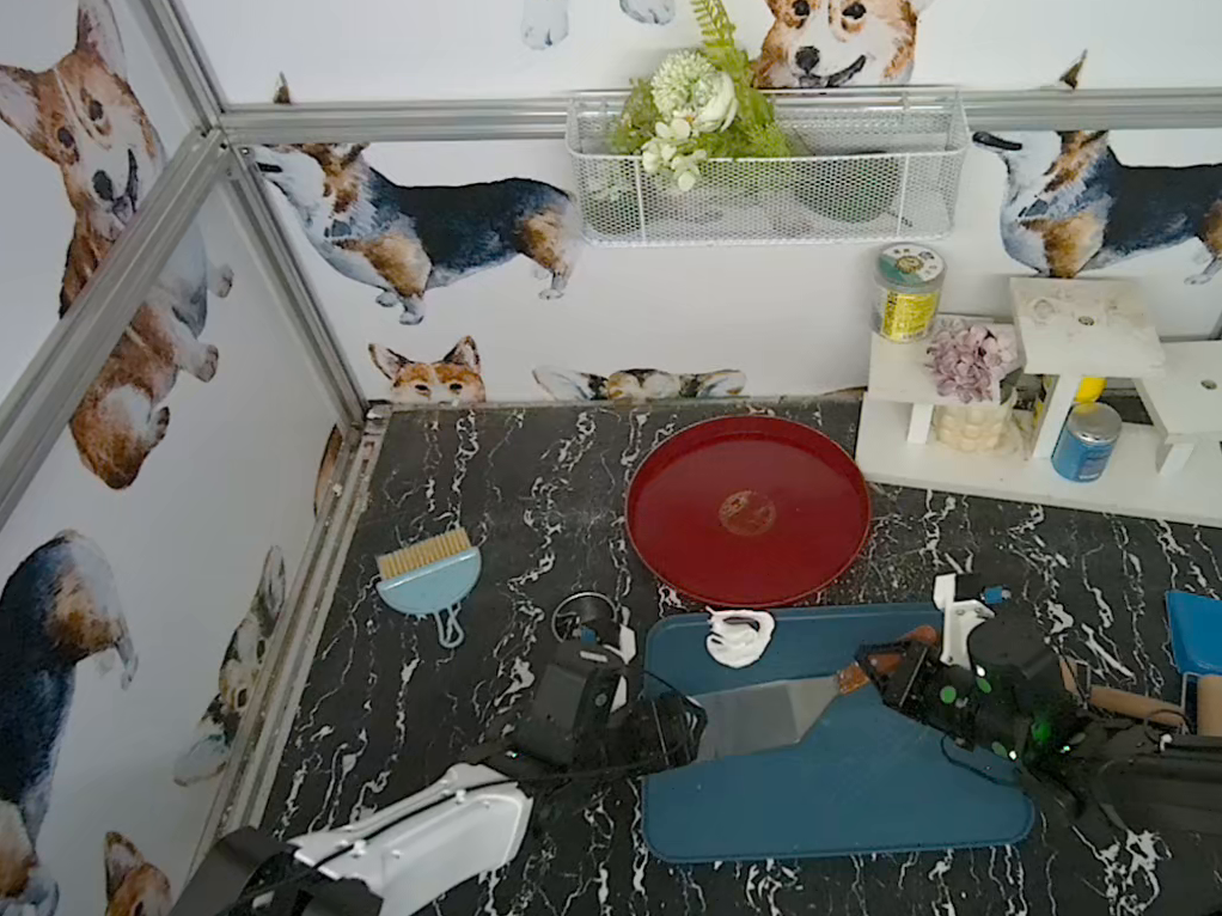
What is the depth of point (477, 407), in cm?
125.0
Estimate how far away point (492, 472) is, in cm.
116.7
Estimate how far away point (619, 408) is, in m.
1.249
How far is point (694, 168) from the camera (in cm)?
81.7
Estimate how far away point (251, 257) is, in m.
1.036
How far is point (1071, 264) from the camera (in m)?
1.128
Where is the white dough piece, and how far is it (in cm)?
(737, 637), 98.8 cm
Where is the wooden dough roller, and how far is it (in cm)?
(1214, 690), 93.6 cm
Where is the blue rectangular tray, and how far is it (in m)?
(863, 780), 0.895 m
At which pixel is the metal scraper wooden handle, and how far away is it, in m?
(737, 722), 0.888 m
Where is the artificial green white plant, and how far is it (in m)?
(695, 104), 0.801 m
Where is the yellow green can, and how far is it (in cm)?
(908, 279), 102.7 cm
